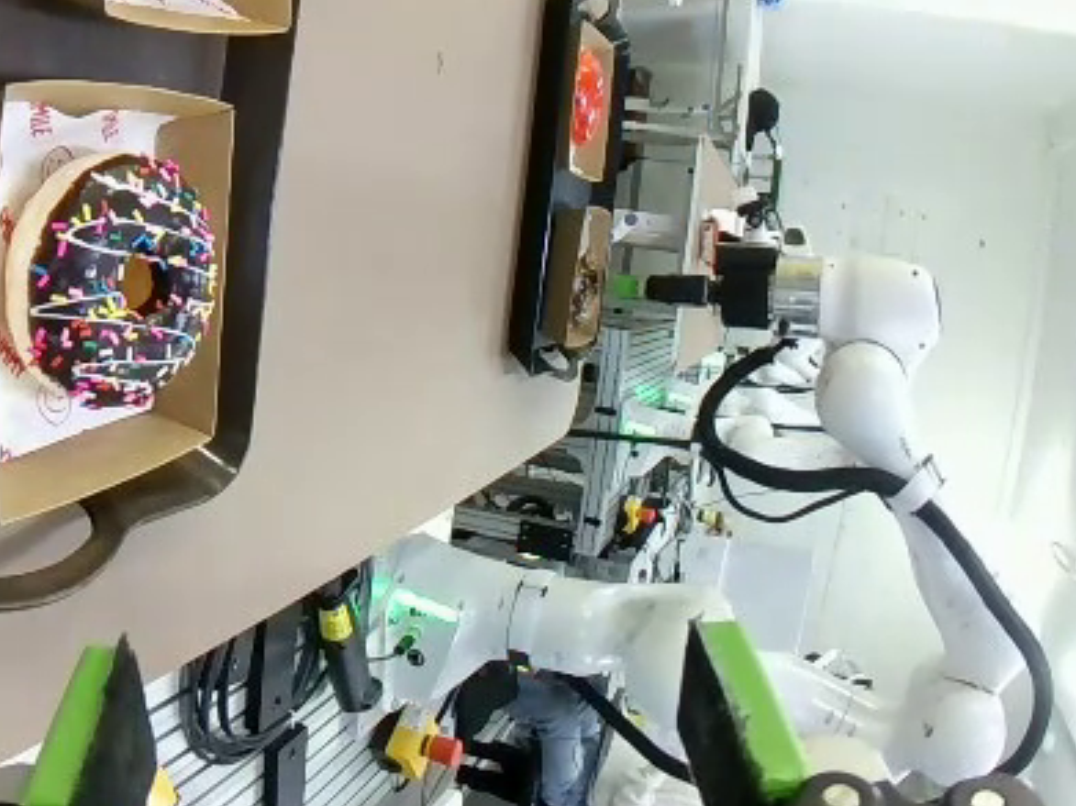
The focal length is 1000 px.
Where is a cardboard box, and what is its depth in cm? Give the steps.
Pixel: (64, 471)
Opposite edges: (76, 499), (96, 85)
Size in pixels = √((96 − 76)² + (499 − 85)²) = 414 px
Physical size ≈ 15.1 cm
Distance = focal length × physical size / size in pixels = 1000 × 15.1 / 414 = 36.5 cm
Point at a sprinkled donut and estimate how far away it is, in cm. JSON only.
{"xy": [114, 210], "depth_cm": 33.4}
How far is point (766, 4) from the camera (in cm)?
399.1
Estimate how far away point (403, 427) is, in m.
0.712
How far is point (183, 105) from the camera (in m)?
0.377
